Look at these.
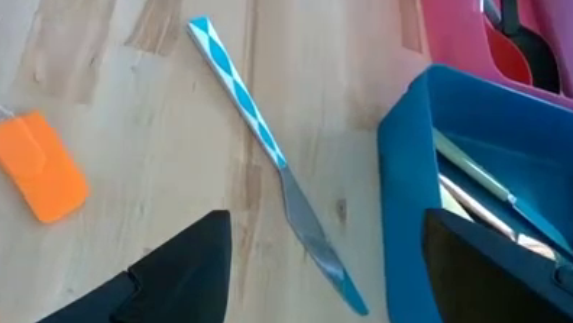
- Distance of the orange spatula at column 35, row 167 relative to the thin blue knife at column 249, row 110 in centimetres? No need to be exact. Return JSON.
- {"value_cm": 13}
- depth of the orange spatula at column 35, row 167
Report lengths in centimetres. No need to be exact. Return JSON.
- {"value_cm": 25}
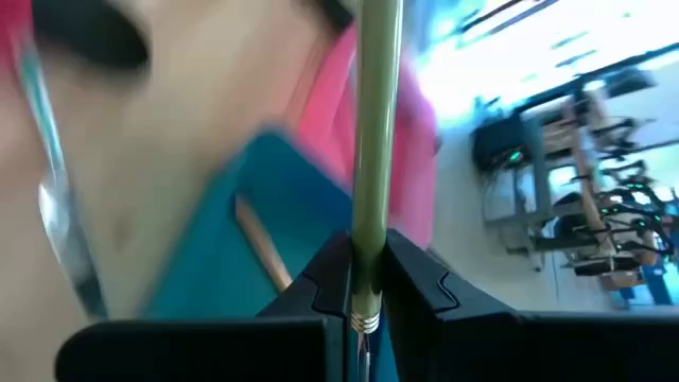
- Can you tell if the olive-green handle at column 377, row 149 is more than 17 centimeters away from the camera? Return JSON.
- {"value": false}
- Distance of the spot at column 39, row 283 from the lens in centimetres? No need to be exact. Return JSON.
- {"value_cm": 19}
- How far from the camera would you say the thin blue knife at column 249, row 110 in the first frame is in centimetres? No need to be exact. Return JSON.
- {"value_cm": 32}
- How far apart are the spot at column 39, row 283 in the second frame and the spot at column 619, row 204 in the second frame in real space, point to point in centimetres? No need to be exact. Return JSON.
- {"value_cm": 352}
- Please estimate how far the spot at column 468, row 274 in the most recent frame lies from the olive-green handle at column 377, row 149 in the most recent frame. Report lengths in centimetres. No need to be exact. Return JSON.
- {"value_cm": 273}
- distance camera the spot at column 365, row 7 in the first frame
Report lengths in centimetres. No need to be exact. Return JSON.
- {"value_cm": 42}
